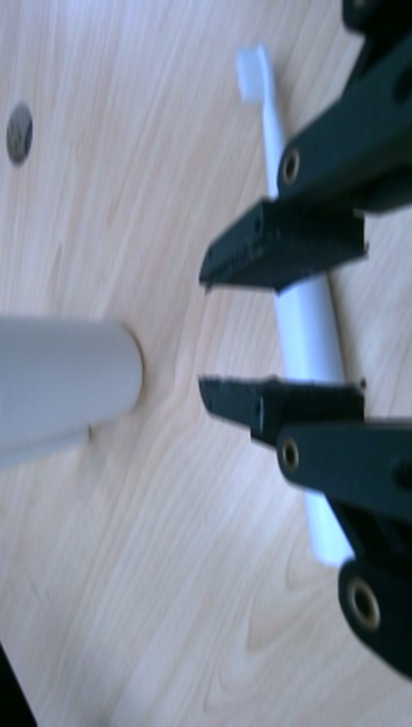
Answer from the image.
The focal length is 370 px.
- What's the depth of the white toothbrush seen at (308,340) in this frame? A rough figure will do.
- approx. 16 cm
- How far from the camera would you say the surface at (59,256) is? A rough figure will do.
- approx. 30 cm
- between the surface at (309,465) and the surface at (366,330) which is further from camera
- the surface at (366,330)
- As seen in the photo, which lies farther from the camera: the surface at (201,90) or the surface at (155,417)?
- the surface at (155,417)
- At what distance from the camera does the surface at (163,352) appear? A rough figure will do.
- approx. 24 cm
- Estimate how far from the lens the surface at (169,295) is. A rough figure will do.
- approx. 23 cm
